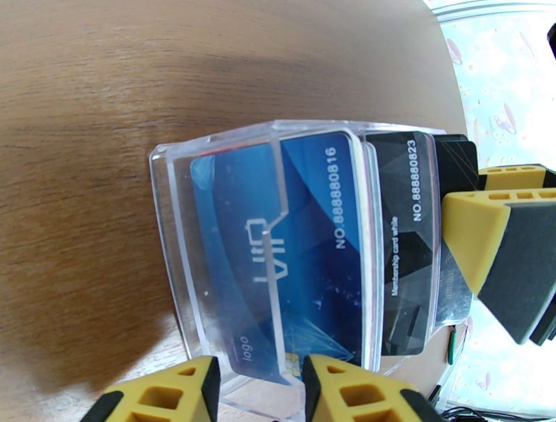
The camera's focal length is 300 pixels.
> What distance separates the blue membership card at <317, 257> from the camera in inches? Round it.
3 inches
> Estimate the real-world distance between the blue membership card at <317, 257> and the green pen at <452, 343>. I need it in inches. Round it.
19 inches
